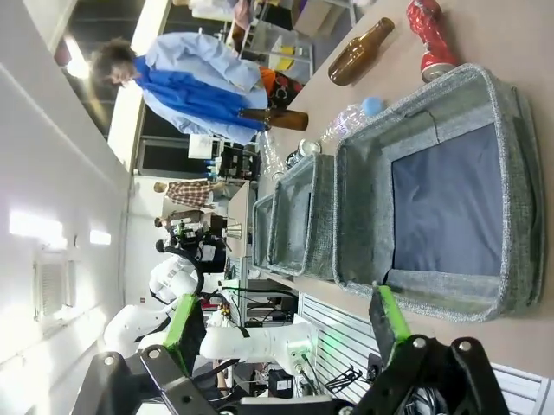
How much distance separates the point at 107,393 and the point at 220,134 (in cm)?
148.5

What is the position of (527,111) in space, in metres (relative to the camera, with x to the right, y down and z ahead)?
(0.242, -0.098, 0.221)

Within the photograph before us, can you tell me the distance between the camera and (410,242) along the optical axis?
15.75 inches

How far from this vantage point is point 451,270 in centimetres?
32.4

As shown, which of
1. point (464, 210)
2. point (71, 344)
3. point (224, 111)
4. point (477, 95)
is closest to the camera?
point (477, 95)

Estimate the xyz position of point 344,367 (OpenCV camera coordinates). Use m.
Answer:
(0.191, 0.437, 0.800)

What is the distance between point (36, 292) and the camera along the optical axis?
2144 mm

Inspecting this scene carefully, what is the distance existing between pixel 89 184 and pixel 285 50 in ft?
9.967

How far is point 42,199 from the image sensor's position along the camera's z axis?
2338 millimetres

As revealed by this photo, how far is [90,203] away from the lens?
12.262 ft

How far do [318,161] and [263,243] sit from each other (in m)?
0.590

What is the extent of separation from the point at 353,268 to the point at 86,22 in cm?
566.2

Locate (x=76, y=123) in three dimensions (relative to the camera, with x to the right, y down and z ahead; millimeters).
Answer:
(-2300, -1038, 2968)

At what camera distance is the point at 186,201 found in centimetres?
532.3

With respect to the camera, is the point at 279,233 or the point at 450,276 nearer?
the point at 450,276

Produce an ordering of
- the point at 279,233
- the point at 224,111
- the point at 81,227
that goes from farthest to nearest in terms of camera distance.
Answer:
the point at 81,227 → the point at 224,111 → the point at 279,233

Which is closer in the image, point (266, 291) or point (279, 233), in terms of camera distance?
point (279, 233)

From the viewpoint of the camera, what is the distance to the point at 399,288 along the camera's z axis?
1.339ft

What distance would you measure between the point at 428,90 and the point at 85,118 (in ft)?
13.159

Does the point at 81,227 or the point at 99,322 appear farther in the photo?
the point at 99,322

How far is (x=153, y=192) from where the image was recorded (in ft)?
18.482

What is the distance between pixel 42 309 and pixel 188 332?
10.208 feet

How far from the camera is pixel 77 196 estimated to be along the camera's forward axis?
324.9cm
